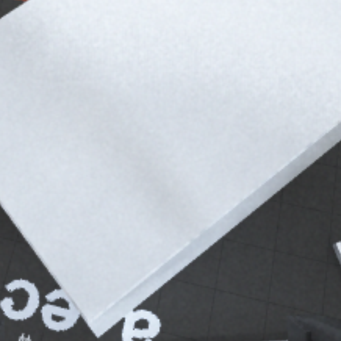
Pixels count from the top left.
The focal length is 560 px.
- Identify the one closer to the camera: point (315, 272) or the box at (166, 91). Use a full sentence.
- Of point (315, 272) and the box at (166, 91), nearest the camera position is the box at (166, 91).
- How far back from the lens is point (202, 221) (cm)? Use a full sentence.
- The camera is separated from point (202, 221) by 19 centimeters.
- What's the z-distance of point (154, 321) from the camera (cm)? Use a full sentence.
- The depth of point (154, 321) is 26 centimeters.
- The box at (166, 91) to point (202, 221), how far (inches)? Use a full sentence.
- The distance separating the box at (166, 91) and point (202, 221) is roughly 2 inches.
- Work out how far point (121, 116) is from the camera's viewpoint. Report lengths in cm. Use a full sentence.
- The camera sees point (121, 116) at a depth of 20 centimeters.
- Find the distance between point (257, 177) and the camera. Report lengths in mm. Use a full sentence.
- The z-distance from the camera to point (257, 177) is 195 millimeters.
